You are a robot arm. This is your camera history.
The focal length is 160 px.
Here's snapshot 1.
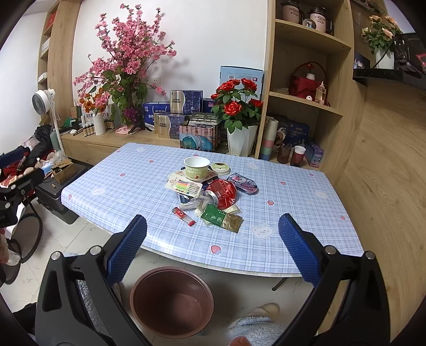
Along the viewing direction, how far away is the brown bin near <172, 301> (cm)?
53.6 cm

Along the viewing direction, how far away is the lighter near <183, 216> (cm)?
47.5 cm

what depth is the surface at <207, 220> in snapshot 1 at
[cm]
46.5 cm

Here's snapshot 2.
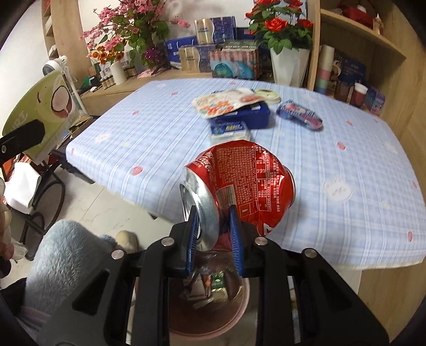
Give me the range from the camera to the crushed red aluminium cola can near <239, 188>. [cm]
12.9 cm

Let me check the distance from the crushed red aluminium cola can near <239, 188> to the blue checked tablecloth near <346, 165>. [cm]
29.5 cm

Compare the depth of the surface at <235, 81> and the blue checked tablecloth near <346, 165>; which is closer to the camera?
the blue checked tablecloth near <346, 165>

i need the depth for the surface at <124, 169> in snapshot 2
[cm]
31.5 cm

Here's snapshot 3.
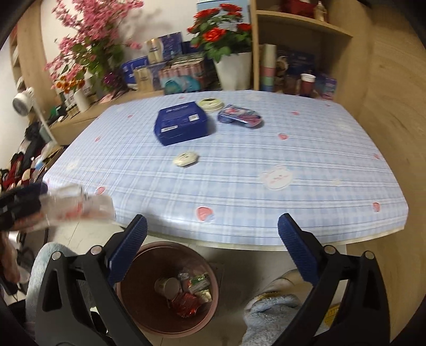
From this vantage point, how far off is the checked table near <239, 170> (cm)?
32.1 cm

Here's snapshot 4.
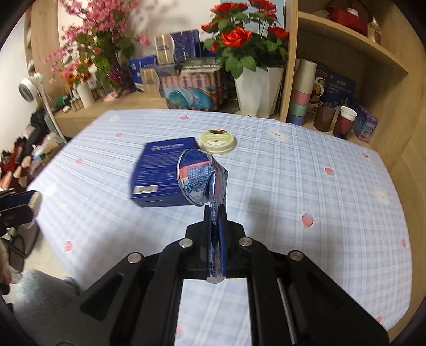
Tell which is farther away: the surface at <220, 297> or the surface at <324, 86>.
the surface at <324, 86>

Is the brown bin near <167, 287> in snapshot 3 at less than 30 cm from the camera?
no

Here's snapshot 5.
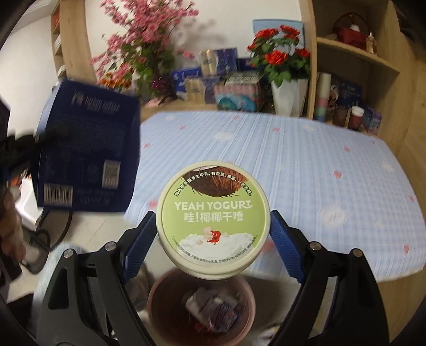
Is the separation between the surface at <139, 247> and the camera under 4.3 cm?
no

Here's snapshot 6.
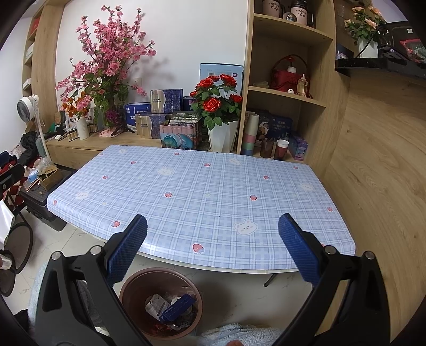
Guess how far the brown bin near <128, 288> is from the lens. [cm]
37.8 cm

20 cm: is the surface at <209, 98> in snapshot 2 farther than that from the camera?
yes

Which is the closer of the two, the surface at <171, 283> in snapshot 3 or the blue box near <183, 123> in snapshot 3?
the blue box near <183, 123> in snapshot 3

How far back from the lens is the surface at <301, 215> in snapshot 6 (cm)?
49.4 cm

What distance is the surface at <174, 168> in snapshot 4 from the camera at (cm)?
29.0 cm

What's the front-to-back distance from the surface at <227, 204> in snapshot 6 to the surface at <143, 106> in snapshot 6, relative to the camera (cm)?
53.3 cm

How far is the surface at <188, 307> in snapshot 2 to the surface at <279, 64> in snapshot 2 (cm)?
96.6 cm

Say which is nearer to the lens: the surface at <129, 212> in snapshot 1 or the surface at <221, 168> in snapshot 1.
the surface at <129, 212> in snapshot 1

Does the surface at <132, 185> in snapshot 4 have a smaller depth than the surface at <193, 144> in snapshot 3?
yes

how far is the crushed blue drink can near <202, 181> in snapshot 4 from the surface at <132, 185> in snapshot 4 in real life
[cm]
19.4 cm

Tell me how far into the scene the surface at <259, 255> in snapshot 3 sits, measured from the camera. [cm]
63.2 cm

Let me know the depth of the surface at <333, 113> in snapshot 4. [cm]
43.4 cm

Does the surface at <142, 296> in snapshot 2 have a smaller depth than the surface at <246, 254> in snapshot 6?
yes

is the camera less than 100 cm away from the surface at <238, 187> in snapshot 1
yes

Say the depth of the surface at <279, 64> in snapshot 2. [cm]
51.1 cm

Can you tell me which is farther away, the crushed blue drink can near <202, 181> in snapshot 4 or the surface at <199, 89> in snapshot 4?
the surface at <199, 89> in snapshot 4

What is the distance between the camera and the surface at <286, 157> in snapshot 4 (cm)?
35.8 cm

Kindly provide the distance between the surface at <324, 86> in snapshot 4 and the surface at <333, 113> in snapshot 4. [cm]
15.0 cm

